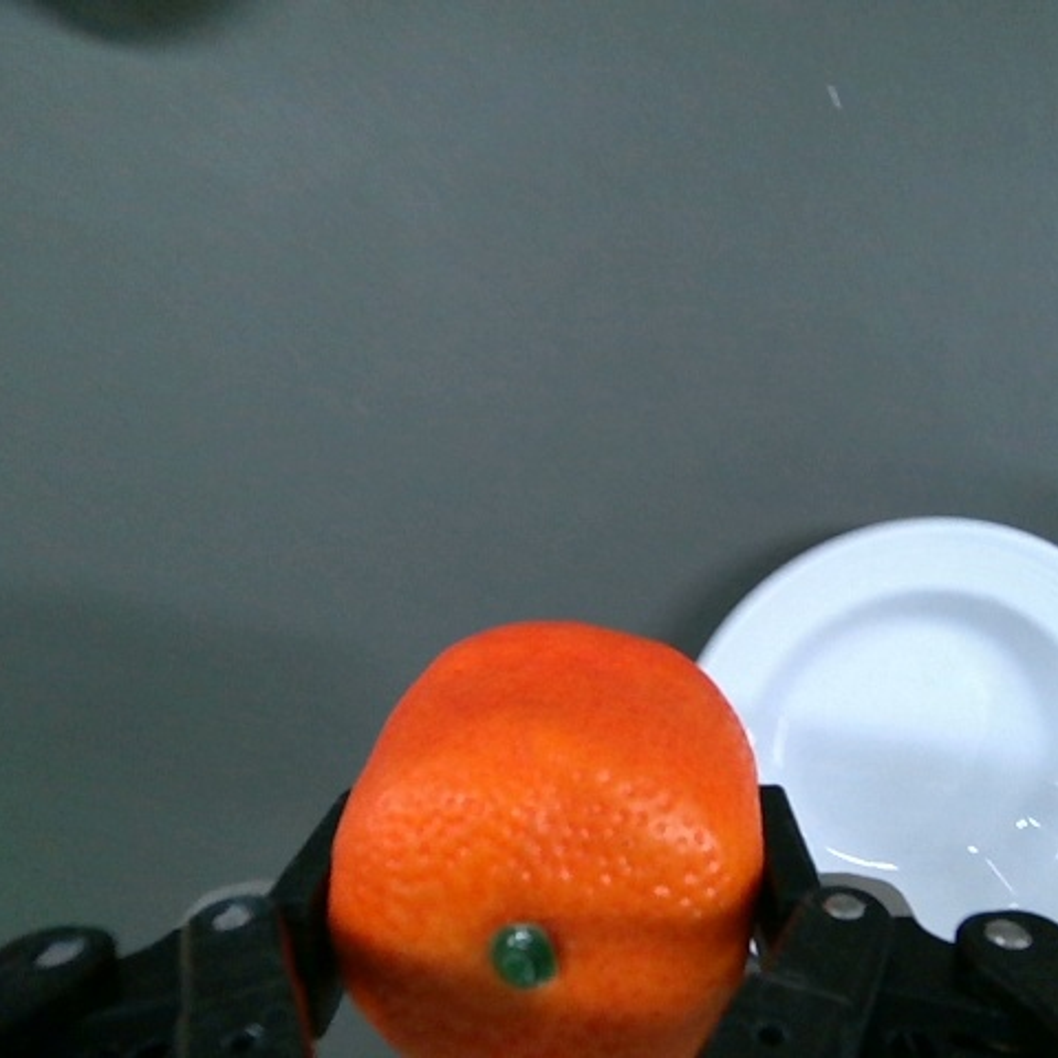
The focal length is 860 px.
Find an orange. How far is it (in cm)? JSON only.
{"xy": [547, 880], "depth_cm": 10.9}
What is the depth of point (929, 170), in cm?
36.3
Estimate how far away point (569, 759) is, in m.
0.114
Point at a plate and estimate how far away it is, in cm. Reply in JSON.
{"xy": [948, 693], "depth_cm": 39.0}
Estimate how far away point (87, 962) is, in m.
0.103
